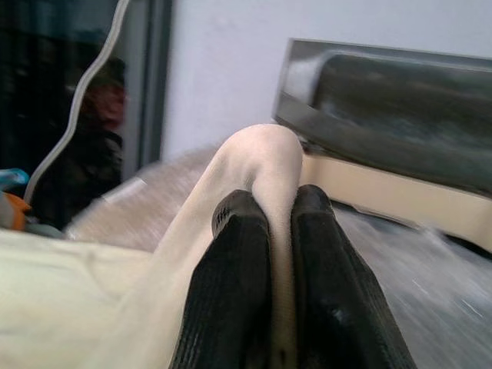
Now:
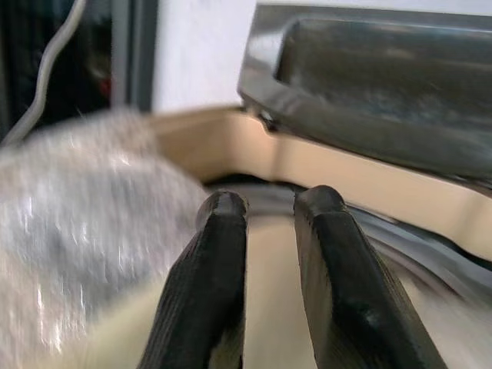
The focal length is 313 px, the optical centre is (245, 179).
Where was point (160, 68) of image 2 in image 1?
[172, 91]
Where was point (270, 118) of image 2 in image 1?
[306, 140]
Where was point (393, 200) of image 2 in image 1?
[421, 210]
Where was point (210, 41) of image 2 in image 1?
[226, 67]
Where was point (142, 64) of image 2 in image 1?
[156, 88]
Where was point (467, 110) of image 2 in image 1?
[480, 133]
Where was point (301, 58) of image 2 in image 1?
[333, 89]
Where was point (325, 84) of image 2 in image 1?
[355, 111]
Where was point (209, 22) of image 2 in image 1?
[225, 50]
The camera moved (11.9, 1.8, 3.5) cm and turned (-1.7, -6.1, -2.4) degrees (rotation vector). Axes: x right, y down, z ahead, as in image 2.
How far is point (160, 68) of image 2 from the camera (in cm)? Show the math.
In image 1: (172, 91)
Lens distortion: small
Corrected for the turn = (172, 91) rotated by (1.7, 6.1, 2.4) degrees = (210, 80)
Shift in x = 210 - 160 = 50 px
Pixels from centre = 210 - 245 = -35 px
Depth = (focal length * move right - pixels from centre * move ahead) / shift = (313 * 11.9 - (-35) * 3.5) / 50 = (3724.7 - (-122.5)) / 50 = 3847.2 / 50 = 76.9 cm
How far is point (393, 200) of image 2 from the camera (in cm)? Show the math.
In image 1: (421, 210)
Lens distortion: small
Corrected for the turn = (421, 210) rotated by (1.7, 6.1, 2.4) degrees = (466, 211)
Shift in x = 466 - 393 = 73 px
Pixels from centre = 466 - 245 = 221 px
Depth = (focal length * move right - pixels from centre * move ahead) / shift = (313 * 11.9 - 221 * 3.5) / 73 = (3724.7 - 773.5) / 73 = 2951.2 / 73 = 40.4 cm
